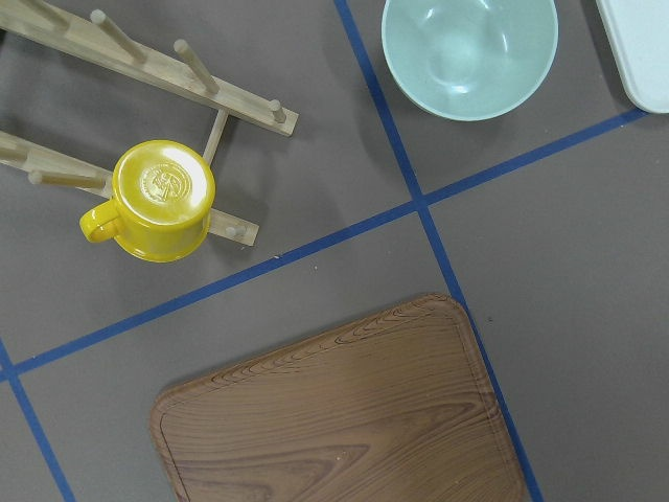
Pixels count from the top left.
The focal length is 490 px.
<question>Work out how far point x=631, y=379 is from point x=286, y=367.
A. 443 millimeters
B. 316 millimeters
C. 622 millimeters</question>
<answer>B. 316 millimeters</answer>
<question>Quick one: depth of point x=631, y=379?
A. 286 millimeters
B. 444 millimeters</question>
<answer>B. 444 millimeters</answer>
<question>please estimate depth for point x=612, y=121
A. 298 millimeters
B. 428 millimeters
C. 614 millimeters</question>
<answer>B. 428 millimeters</answer>
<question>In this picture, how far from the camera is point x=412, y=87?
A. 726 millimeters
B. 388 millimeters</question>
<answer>B. 388 millimeters</answer>
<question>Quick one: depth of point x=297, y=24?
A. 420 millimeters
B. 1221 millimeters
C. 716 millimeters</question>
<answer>A. 420 millimeters</answer>
